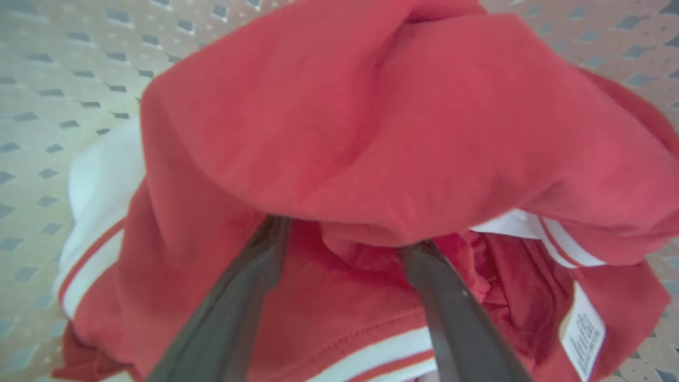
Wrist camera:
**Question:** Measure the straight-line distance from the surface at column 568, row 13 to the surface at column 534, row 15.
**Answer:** 1.4 cm

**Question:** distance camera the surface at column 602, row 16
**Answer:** 10.3 cm

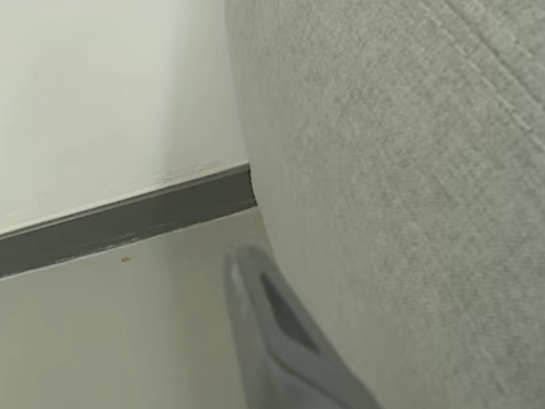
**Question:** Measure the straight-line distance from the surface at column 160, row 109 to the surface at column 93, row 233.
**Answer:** 13.8 cm

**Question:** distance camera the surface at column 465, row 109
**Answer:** 14.5 cm

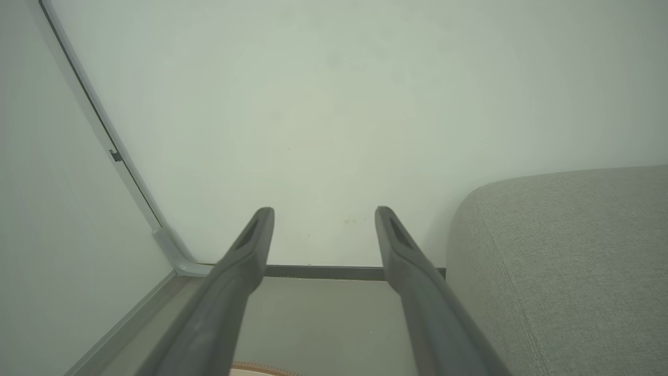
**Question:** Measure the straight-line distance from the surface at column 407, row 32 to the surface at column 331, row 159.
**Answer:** 27.8 cm

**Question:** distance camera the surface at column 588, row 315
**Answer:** 20.9 cm

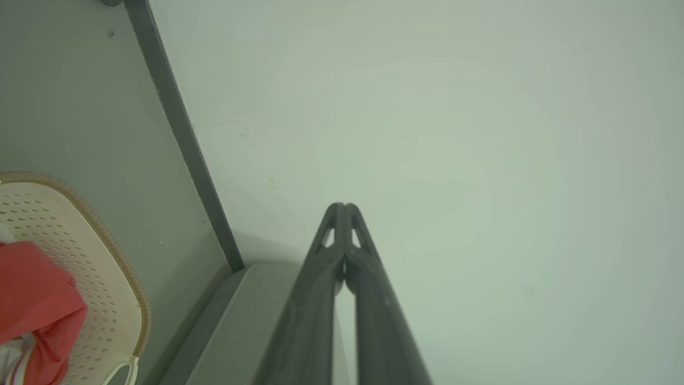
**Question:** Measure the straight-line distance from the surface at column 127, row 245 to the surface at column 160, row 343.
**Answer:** 24.6 cm

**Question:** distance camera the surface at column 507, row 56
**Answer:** 45.5 cm

